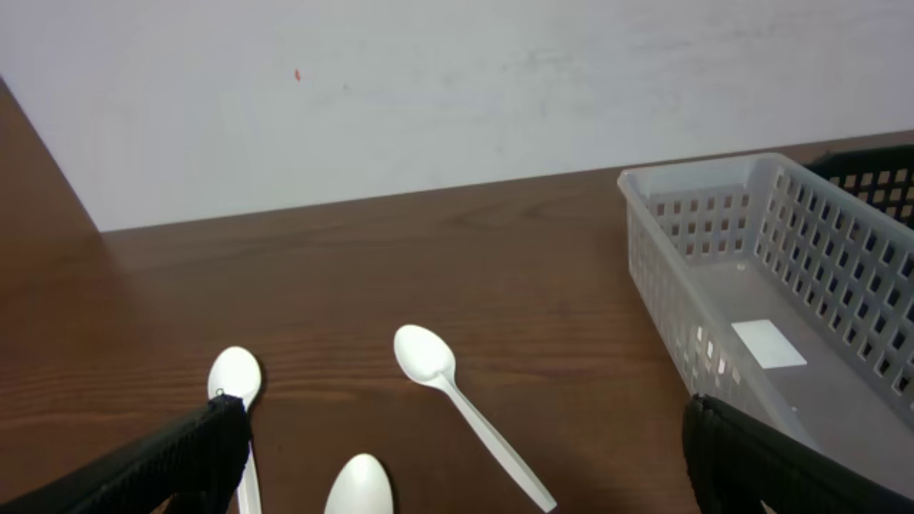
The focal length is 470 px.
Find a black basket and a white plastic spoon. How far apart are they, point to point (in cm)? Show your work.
Black basket: at (871, 172), depth ≈ 34.6 cm
White plastic spoon: at (369, 486), depth ≈ 25.7 cm
Offset in the image plane ≈ 40.9 cm
Depth offset = 34.6 - 25.7 = 8.9 cm
Total distance = sqrt(offset in the image plane^2 + depth offset^2) = sqrt(40.9^2 + 8.9^2) = 41.9 cm
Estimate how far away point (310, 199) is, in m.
0.610
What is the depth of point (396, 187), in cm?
59.9
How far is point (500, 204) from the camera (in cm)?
54.3
